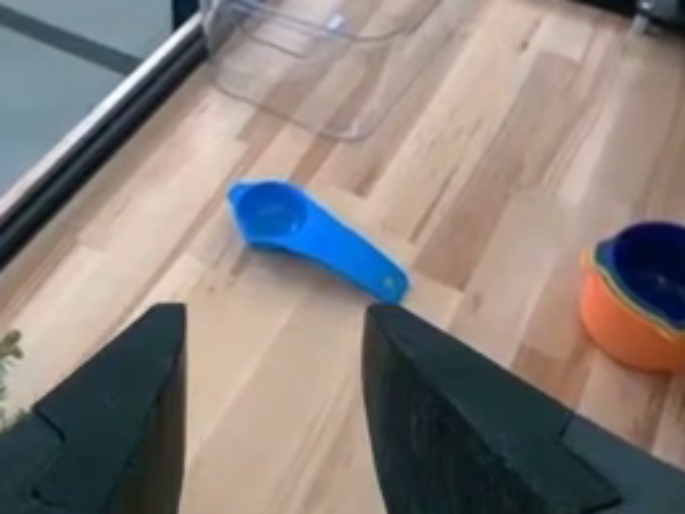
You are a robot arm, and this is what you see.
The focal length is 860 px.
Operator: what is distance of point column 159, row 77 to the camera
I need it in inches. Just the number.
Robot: 27
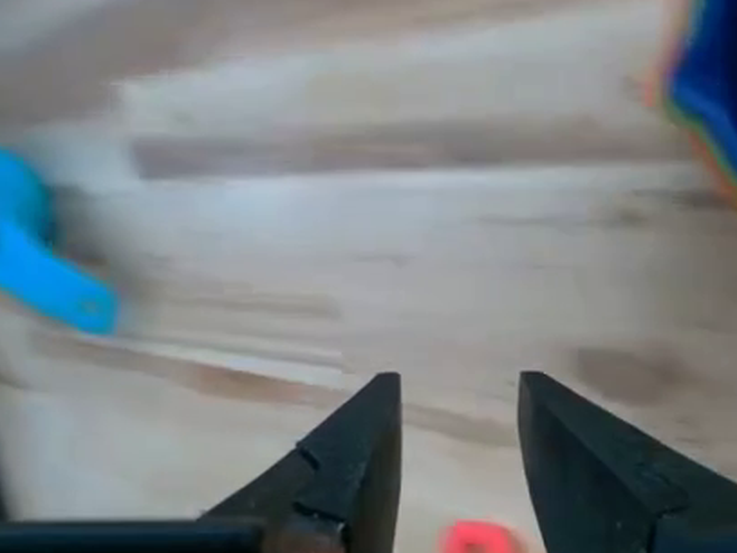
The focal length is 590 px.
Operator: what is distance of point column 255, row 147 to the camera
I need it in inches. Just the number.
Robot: 10
